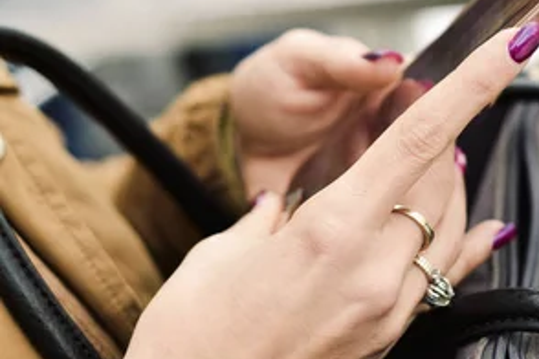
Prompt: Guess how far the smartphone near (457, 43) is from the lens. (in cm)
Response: 71.5 cm

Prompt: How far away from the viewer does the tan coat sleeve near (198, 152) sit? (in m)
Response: 0.822 m

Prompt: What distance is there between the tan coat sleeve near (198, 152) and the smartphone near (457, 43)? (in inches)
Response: 6.3 in

